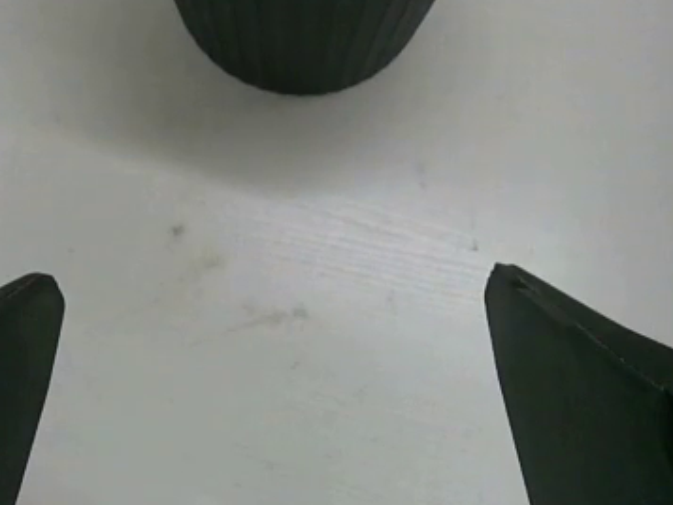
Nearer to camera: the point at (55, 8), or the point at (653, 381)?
The point at (653, 381)
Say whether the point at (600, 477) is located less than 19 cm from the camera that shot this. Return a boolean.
True
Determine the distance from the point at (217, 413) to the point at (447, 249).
About 18.5 cm
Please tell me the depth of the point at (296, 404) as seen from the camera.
About 48.3 cm
